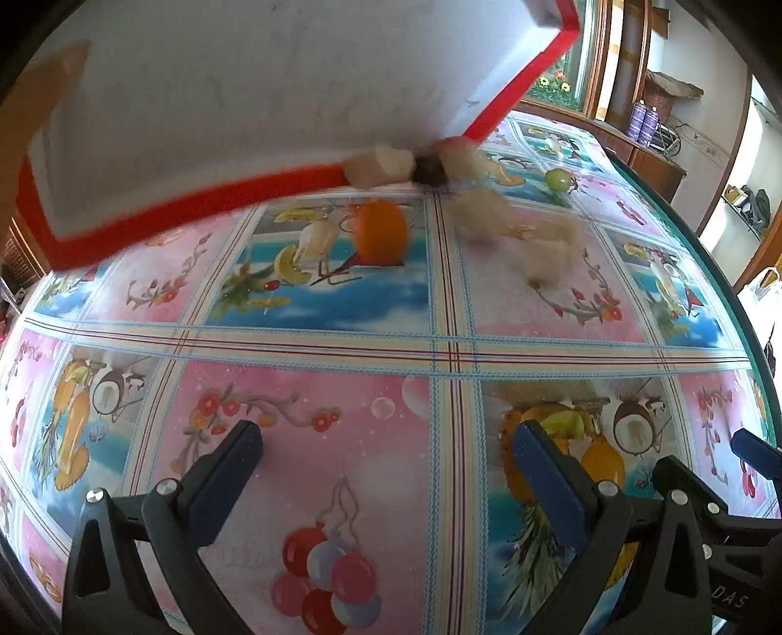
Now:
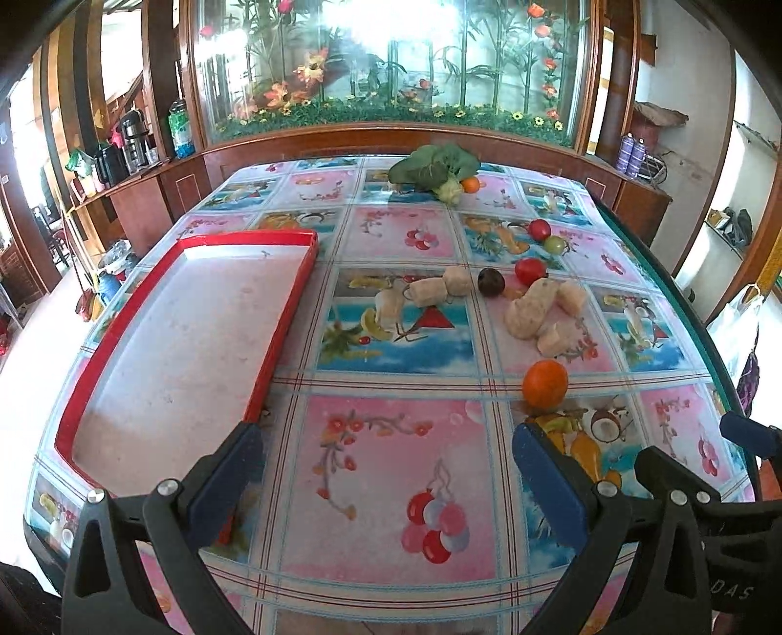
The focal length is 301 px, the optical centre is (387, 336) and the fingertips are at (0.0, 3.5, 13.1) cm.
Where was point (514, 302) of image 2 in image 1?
[500, 237]
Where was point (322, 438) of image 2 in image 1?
[188, 423]
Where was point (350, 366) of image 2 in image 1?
[245, 320]
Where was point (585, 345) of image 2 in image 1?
[604, 301]
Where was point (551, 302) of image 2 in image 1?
[553, 240]
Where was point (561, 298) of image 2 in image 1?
[568, 237]
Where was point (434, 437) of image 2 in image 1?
[339, 437]
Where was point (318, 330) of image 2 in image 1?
[221, 276]
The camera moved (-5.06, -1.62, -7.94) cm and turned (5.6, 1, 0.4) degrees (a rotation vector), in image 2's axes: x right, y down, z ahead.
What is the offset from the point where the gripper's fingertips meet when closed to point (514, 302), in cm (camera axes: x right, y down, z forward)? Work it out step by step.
In image 1: (500, 237)
Lens distortion: too large to triangulate
Depth by eye ≈ 23.3 cm
Right of the camera ≈ 10.6 cm
Down from the camera ≈ -2.8 cm
Offset = (right, down, depth) − fingertips = (10.6, -2.8, 23.3) − (0.0, 3.5, 13.1) = (10.6, -6.3, 10.2) cm
If I closed now, would that point be between the fingertips? no
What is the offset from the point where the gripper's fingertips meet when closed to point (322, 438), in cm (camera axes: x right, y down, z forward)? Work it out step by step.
In image 1: (188, 423)
Lens distortion: too large to triangulate
Depth by eye ≈ 18.5 cm
Right of the camera ≈ -4.2 cm
Down from the camera ≈ 6.7 cm
Offset = (right, down, depth) − fingertips = (-4.2, 6.7, 18.5) − (0.0, 3.5, 13.1) = (-4.2, 3.2, 5.4) cm
If I closed now, would that point be between the fingertips? no
